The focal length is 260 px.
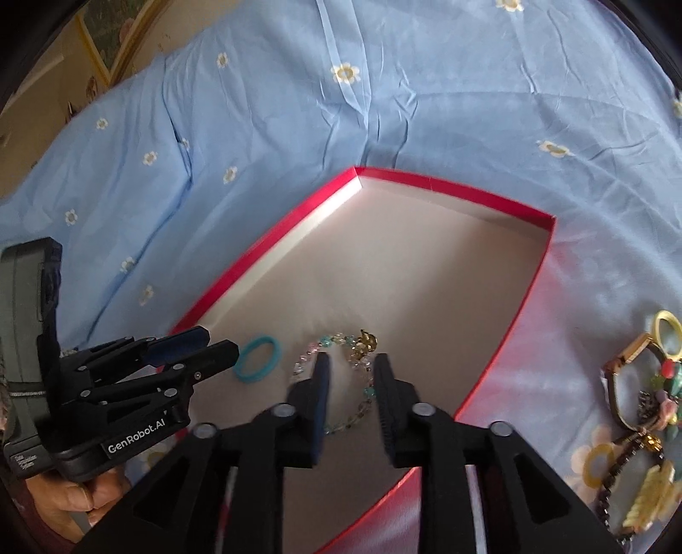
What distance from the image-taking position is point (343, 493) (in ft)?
0.358

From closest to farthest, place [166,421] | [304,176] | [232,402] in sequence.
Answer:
[166,421], [232,402], [304,176]

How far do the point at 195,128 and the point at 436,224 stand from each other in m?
0.689

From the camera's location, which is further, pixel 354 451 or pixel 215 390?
pixel 215 390

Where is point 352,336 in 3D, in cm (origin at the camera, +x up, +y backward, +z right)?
(-2.9, -17.0, 0.4)

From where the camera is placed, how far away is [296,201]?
0.329 m

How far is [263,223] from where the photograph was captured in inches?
11.67

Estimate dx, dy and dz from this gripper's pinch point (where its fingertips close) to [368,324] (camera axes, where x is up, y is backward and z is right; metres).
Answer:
(0.015, -0.043, 0.013)

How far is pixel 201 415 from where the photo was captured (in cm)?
16.8

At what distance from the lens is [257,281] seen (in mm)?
240

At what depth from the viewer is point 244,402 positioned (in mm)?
165

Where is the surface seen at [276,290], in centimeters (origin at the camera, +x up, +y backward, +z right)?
(0.1, -22.3, -6.1)

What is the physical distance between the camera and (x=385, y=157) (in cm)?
29.4

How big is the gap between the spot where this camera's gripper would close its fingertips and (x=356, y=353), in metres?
0.032

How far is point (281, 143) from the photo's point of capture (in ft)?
1.372

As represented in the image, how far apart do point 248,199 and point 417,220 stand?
0.303m

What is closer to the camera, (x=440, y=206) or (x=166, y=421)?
(x=166, y=421)

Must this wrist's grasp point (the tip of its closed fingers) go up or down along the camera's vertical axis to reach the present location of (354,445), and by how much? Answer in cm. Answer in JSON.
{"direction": "down", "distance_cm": 4.7}

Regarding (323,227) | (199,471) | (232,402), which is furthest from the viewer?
(323,227)

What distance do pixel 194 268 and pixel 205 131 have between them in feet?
1.459

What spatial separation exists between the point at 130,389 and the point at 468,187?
10.24 inches

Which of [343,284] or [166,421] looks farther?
[343,284]

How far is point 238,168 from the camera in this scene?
480 millimetres

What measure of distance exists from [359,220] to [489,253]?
12.4 cm

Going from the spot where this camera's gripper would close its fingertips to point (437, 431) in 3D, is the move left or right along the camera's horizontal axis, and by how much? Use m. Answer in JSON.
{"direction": "right", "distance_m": 0.026}

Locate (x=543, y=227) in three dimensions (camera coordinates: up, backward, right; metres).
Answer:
(0.047, -0.148, 0.144)
